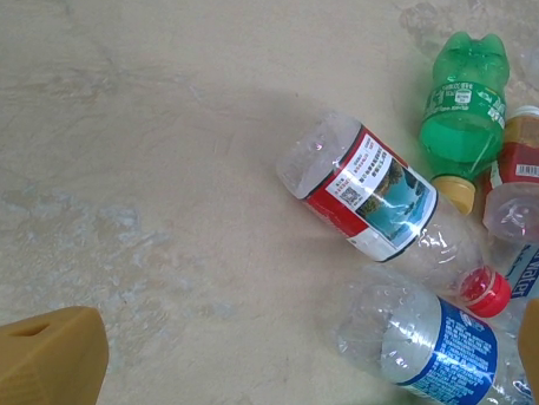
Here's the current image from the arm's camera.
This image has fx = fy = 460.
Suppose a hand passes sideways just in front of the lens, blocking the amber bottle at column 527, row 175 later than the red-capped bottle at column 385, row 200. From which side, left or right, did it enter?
left

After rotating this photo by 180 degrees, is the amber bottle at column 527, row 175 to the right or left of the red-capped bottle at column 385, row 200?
left

